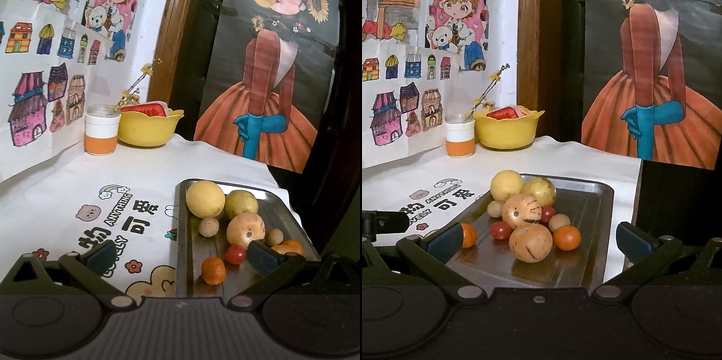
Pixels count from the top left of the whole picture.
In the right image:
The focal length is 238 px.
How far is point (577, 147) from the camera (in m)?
0.70
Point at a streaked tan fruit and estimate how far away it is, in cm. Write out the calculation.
Position in the image: (522, 210)
Edges: (501, 215), (540, 205)
Size in pixels = √((540 - 501)² + (215 - 205)²) = 40 px
Actual size ≈ 5.1 cm
Distance = focal length × actual size / size in pixels = 238 × 5.1 / 40 = 30.3 cm
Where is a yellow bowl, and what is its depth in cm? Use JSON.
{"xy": [507, 132], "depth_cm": 60.8}
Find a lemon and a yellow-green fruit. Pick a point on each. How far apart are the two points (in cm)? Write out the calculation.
Lemon: at (507, 185), depth ≈ 35.2 cm
Yellow-green fruit: at (541, 190), depth ≈ 32.9 cm
Gap across the image ≈ 5.1 cm
Depth gap = 35.2 - 32.9 = 2.3 cm
Distance = √(gap across the image² + depth gap²) = √(5.1² + 2.3²) = 5.6 cm
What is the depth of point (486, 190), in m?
0.42
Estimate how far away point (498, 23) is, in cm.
69.2
